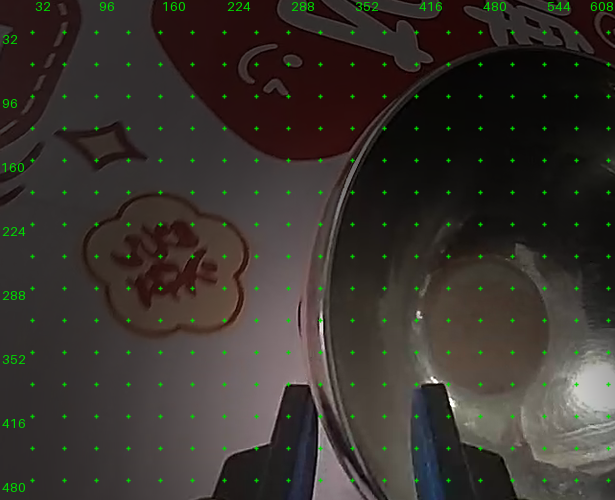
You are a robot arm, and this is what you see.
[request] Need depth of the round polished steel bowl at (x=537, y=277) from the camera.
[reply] The camera depth at the round polished steel bowl at (x=537, y=277) is 15.7 centimeters.
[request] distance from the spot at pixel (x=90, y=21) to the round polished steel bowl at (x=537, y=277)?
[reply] The distance from the spot at pixel (x=90, y=21) to the round polished steel bowl at (x=537, y=277) is 19.9 centimeters.
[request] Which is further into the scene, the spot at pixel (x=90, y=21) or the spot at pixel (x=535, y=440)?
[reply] Checking the spot at pixel (x=90, y=21) against the spot at pixel (x=535, y=440), the farther from the camera turns out to be the spot at pixel (x=90, y=21).
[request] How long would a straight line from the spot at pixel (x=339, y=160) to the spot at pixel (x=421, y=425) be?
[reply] distance from the spot at pixel (x=339, y=160) to the spot at pixel (x=421, y=425) is roughly 14.1 centimeters
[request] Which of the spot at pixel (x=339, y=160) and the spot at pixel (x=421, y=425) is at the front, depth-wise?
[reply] When the spot at pixel (x=339, y=160) and the spot at pixel (x=421, y=425) are compared by distance to the camera, the closer is the spot at pixel (x=421, y=425).
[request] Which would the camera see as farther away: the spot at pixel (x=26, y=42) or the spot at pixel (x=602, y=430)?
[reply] Between the spot at pixel (x=26, y=42) and the spot at pixel (x=602, y=430), the object deeper in the scene is the spot at pixel (x=26, y=42).
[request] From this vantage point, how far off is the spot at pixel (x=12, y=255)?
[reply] The spot at pixel (x=12, y=255) has a depth from the camera of 18.3 centimeters.
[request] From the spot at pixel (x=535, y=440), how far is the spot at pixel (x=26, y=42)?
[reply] distance from the spot at pixel (x=535, y=440) to the spot at pixel (x=26, y=42) is roughly 23.4 centimeters
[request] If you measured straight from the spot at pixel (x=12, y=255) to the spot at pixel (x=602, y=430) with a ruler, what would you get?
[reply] Between the spot at pixel (x=12, y=255) and the spot at pixel (x=602, y=430), the distance is 19.1 centimeters.
